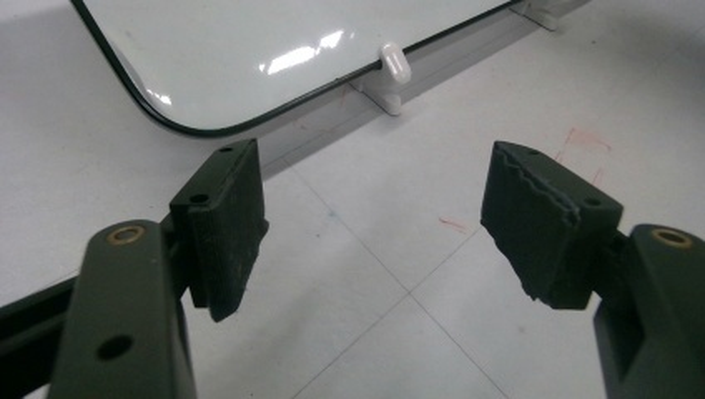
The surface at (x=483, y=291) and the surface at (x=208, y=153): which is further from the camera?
the surface at (x=208, y=153)

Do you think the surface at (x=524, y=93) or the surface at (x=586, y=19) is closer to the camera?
the surface at (x=524, y=93)

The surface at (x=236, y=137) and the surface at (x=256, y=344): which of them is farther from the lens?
the surface at (x=236, y=137)

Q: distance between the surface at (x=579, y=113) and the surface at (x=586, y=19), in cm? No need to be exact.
13 cm

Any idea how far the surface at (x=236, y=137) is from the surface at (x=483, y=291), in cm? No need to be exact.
14 cm

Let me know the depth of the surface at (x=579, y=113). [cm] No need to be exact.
23 cm

